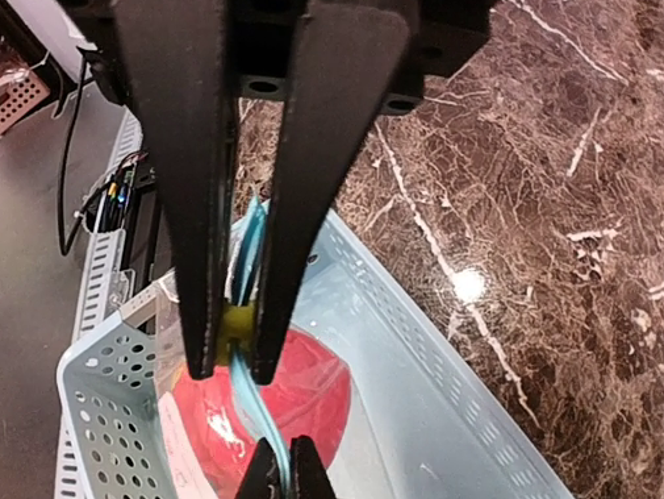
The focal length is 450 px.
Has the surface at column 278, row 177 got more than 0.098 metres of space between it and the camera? No.
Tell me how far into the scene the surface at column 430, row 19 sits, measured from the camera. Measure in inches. 3.5 inches.
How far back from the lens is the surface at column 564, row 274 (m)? 0.281 metres.
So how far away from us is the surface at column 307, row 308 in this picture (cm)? 31.6 centimetres.
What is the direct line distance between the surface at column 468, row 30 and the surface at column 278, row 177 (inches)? 2.2 inches.
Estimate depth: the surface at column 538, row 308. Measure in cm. 27.6 centimetres.
